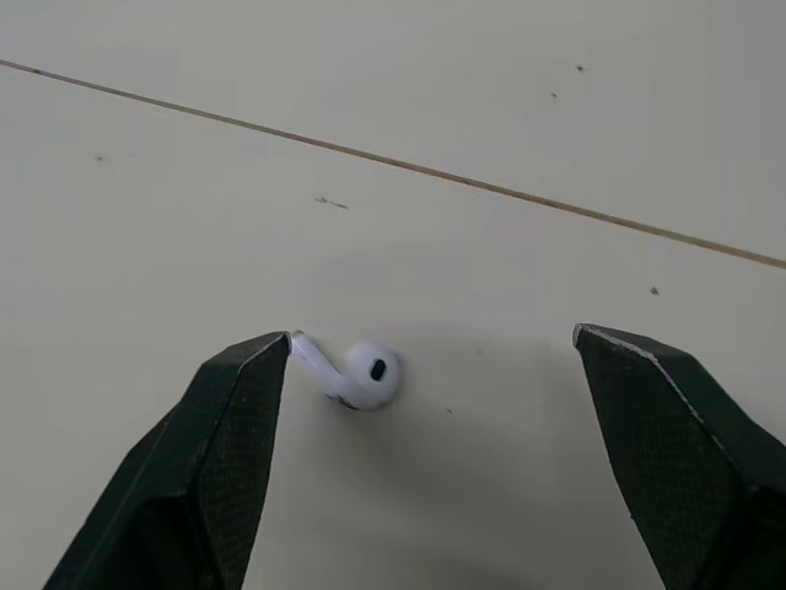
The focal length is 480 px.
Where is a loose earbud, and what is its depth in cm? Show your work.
Location: (356, 374)
Endpoints: (310, 368), (401, 381)
Span in the image = sqrt((401 - 310)**2 + (381 - 368)**2) = 92 px
Actual span ~ 2.5 cm
Distance from the camera = focal length * actual span / span in the image = 480 * 2.5 / 92 = 13.0 cm
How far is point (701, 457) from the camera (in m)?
0.063
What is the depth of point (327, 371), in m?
0.128
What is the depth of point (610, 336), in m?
0.091
